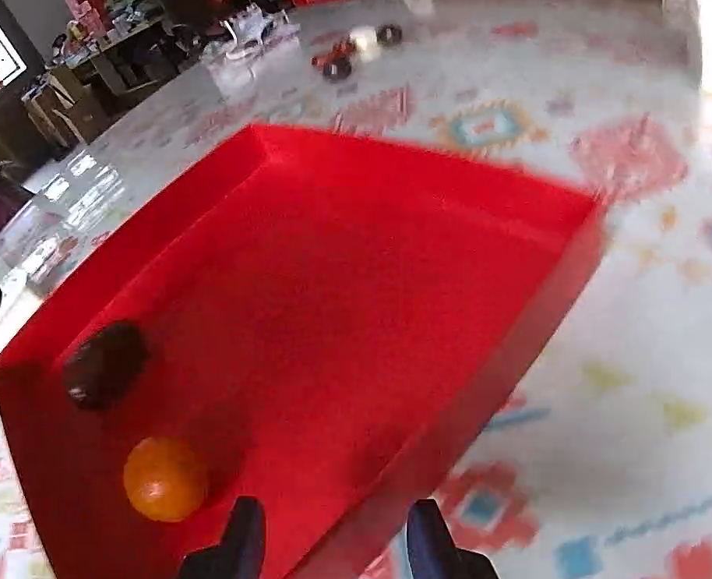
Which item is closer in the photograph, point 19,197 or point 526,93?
point 526,93

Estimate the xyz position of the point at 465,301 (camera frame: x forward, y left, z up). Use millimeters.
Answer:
(183, -42, -4)

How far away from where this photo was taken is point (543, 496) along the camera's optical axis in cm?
12.6

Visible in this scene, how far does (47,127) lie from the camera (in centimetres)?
359.7

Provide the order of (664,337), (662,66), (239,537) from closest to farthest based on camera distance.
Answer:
(239,537) → (664,337) → (662,66)

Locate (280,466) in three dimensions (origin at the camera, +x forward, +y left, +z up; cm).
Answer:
(15.7, 2.6, -6.1)

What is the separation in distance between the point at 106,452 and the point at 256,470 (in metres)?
0.082

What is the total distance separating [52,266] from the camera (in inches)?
14.12

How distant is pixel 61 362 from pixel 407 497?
0.738 ft

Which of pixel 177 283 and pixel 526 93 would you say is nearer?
pixel 177 283

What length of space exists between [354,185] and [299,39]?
43.5 cm

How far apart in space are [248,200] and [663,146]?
0.250 meters

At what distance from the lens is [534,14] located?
431 mm

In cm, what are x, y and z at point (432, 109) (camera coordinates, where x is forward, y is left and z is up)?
(31.2, -5.3, 12.6)

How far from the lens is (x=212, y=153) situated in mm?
286

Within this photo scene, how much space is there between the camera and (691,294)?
15.7 cm

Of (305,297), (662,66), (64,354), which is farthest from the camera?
(662,66)

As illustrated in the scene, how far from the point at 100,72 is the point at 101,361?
4.279 meters

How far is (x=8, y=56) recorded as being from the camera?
134.48 inches

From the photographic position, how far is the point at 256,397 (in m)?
0.182

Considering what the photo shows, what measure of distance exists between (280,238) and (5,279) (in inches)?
13.78

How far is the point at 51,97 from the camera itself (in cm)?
344.4

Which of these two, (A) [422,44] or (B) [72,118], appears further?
(B) [72,118]
